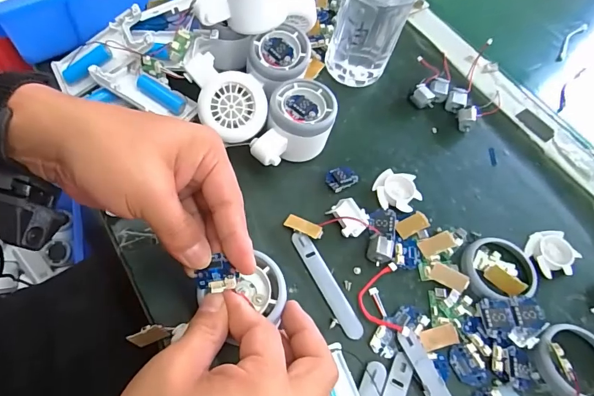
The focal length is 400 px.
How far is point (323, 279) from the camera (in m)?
0.318
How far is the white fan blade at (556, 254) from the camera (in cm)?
34.6
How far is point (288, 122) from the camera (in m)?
0.333
